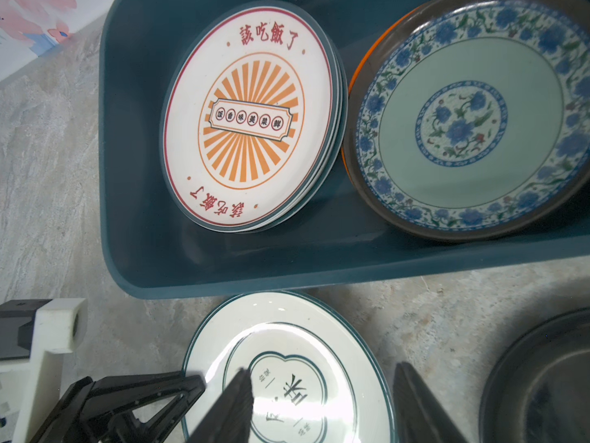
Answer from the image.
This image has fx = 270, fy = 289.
Q: What is the projected distance from the fingertips to the teal floral plate located at <481, 120> along the approach direction? Give it in m. Just the number.
A: 0.131
Q: Gripper vs the teal floral plate located at <481, 120> in the camera picture: move up or move down to point straight at it?
A: up
Q: How far must I translate sideways so my jaws align with the plastic bin located at <137, 238>? Give it in m. Just the number. Count left as positive.
A: 0.159
Q: If the hand keeps moving straight where it points, how far until the fingertips are level with the plastic bin located at <137, 238>? Give it in m. Just the number.
A: 0.143
Q: need to line the fingers up with the teal floral plate located at <481, 120>, which way, left or right?
A: right
